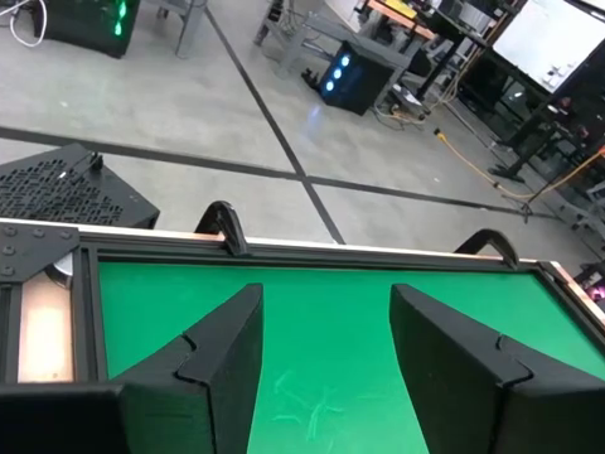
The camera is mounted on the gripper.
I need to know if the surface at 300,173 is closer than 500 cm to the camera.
Yep.

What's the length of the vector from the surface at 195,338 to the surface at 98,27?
260 cm.

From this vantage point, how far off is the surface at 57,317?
31 cm.

